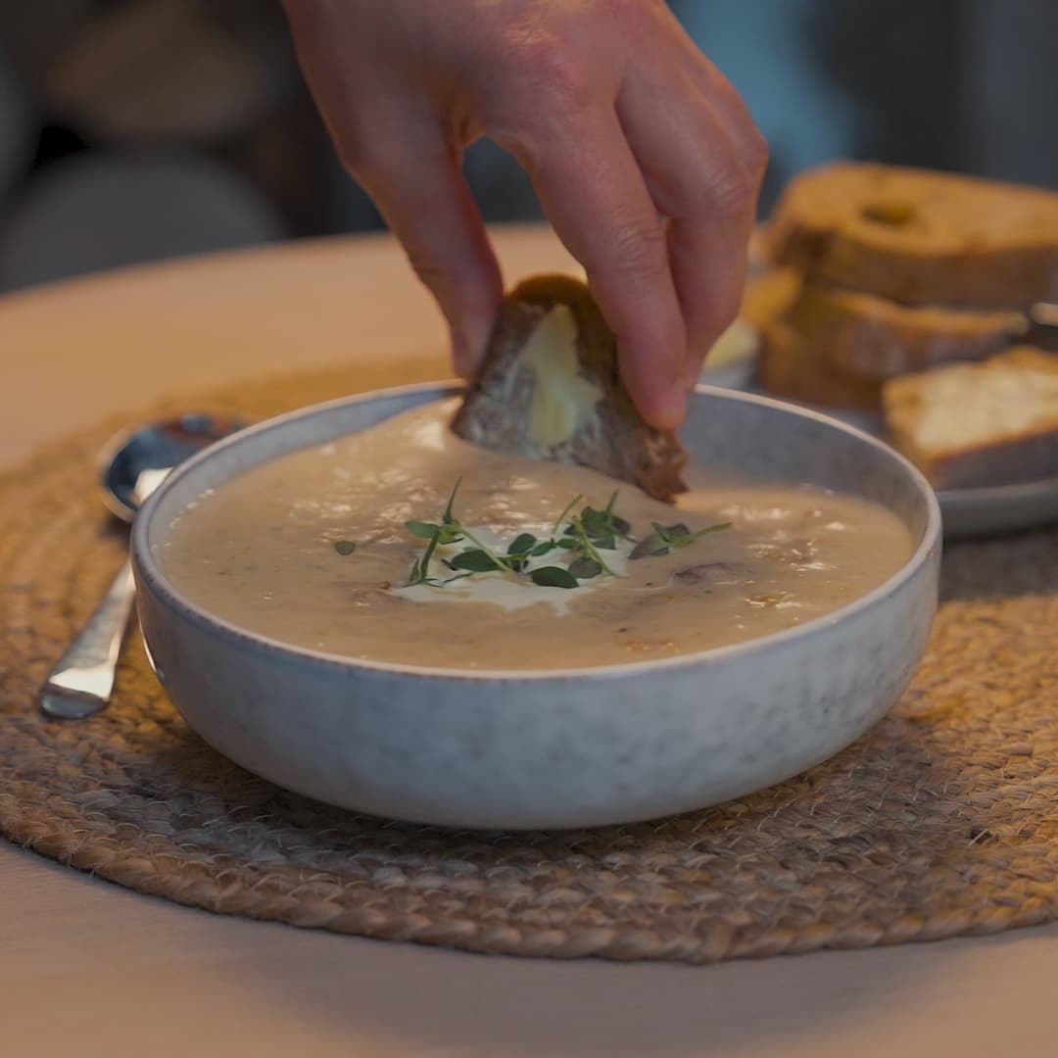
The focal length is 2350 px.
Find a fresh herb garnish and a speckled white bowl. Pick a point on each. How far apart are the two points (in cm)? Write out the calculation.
Fresh herb garnish: pixel (529, 545), depth: about 51.7 cm
Speckled white bowl: pixel (564, 709), depth: about 44.7 cm
Offset in the image plane: about 3.1 cm
Depth offset = 51.7 - 44.7 = 7.0 cm
Straight-line distance = sqrt(offset in the image plane^2 + depth offset^2) = sqrt(3.1^2 + 7.0^2) = 7.7 cm
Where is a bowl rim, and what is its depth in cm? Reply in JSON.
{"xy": [582, 672], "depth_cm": 44.6}
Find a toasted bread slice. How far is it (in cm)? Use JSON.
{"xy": [895, 332], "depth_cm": 76.3}
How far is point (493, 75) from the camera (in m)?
0.542
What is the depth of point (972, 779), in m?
0.506
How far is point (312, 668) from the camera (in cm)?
45.5
